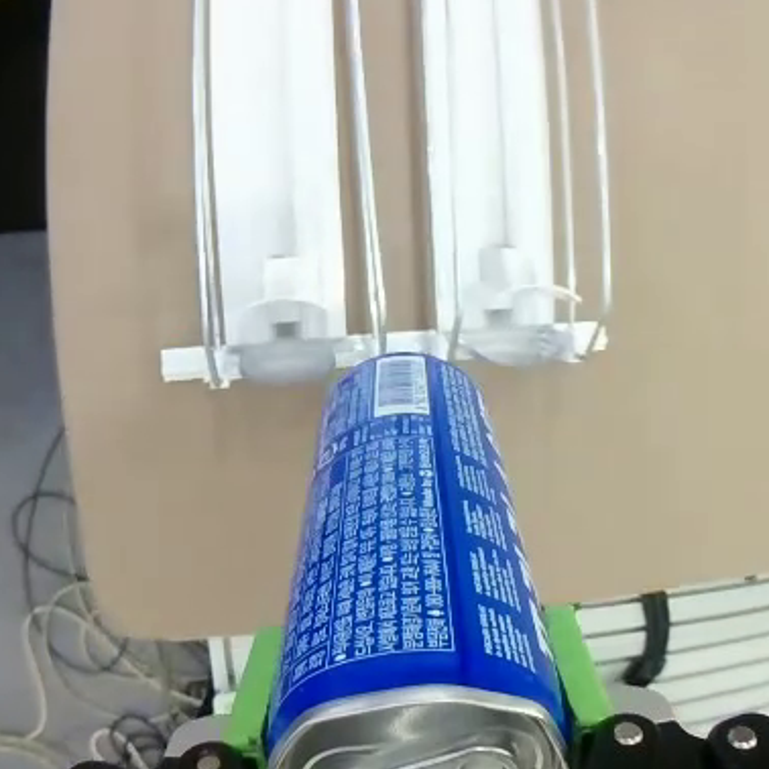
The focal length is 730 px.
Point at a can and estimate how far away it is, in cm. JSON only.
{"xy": [416, 731], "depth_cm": 10.4}
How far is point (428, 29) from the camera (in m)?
0.353
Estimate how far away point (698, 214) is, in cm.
40.7
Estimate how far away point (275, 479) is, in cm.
41.0
